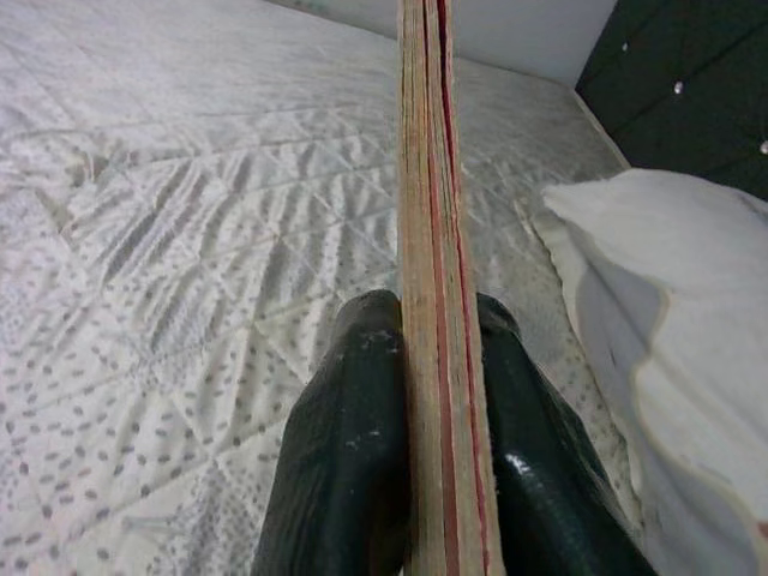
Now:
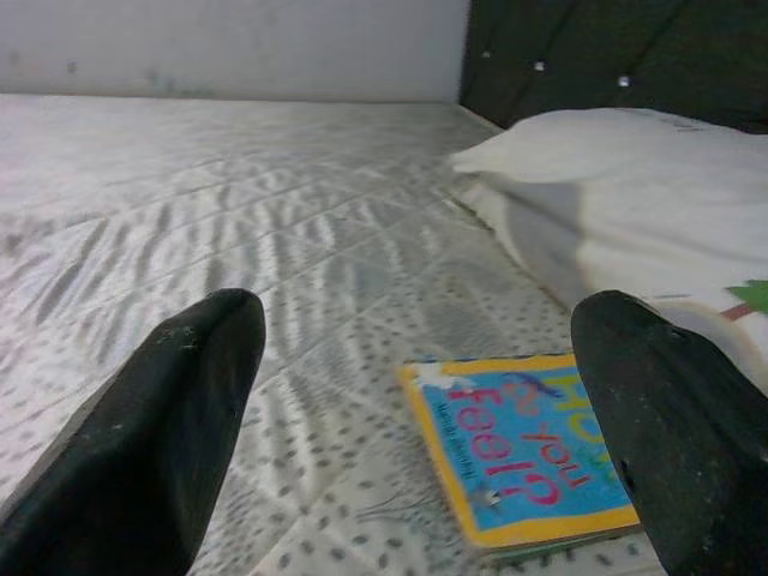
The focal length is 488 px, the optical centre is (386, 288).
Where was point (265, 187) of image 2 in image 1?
[349, 157]
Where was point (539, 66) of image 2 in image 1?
[677, 88]
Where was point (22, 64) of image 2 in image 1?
out of view
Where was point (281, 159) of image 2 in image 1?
[372, 120]
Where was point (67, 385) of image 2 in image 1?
[120, 363]
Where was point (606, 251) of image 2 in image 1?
[667, 385]
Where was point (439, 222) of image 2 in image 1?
[510, 252]
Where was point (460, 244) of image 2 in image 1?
[523, 287]
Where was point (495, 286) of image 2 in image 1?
[542, 352]
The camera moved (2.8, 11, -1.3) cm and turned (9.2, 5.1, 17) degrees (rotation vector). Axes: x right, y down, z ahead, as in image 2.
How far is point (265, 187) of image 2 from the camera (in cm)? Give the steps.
Same point in image 1: (349, 157)
Lens distortion: small
Corrected for the turn = (349, 157) rotated by (-9.2, -5.1, -17) degrees = (282, 258)
Disparity in y = 258 − 187 = 71 px
Pixels from centre = 258 − 288 = -30 px
Depth = (focal length × move down − pixels from centre × move ahead) / disparity = (488 × 11 − (-30) × (-1.3)) / 71 = (5368 − 39) / 71 = 5329 / 71 = 75.1 cm
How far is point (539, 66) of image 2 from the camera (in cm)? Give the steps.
Same point in image 1: (677, 88)
Lens distortion: small
Corrected for the turn = (677, 88) rotated by (-9.2, -5.1, -17) degrees = (554, 118)
Disparity in y = 118 − 66 = 52 px
Pixels from centre = 118 − 288 = -170 px
Depth = (focal length × move down − pixels from centre × move ahead) / disparity = (488 × 11 − (-170) × (-1.3)) / 52 = (5368 − 221) / 52 = 5147 / 52 = 99.0 cm
